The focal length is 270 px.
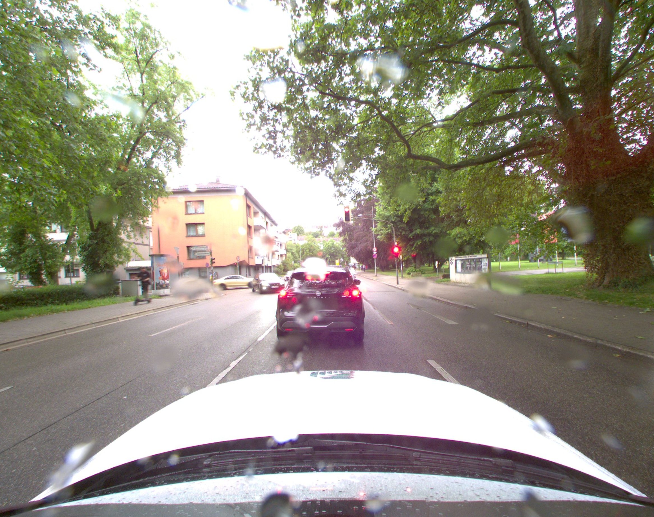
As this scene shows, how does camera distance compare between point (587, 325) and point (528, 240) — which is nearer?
point (587, 325)

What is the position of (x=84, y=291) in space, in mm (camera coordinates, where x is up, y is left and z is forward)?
(-1946, 14268, 16100)

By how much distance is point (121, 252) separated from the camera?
1671 cm

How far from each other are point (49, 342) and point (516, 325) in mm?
12108

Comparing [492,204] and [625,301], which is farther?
[492,204]

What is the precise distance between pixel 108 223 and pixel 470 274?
900 inches

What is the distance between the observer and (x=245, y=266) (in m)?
35.8

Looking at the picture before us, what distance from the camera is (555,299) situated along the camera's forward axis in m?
9.34

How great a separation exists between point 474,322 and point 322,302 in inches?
183

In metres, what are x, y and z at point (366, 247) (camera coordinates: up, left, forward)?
(1.94, -7.13, 50.51)

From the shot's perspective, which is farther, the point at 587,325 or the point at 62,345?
the point at 62,345

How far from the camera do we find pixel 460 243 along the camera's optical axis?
30555 millimetres

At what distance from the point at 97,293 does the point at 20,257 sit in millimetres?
6018

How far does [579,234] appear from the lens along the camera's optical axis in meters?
9.50

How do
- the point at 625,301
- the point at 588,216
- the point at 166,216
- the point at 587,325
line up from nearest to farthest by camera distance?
the point at 587,325 → the point at 625,301 → the point at 588,216 → the point at 166,216

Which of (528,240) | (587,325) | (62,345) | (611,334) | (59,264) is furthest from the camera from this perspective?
(528,240)

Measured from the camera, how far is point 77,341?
7047mm

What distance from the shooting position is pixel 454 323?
7.42m

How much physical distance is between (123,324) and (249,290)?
14.6 meters

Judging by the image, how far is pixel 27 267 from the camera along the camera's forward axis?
58.1ft

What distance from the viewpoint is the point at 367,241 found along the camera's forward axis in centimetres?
4776

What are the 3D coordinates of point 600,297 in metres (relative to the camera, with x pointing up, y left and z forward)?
(-1.17, -8.38, 8.30)

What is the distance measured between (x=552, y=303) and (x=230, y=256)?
3177 cm
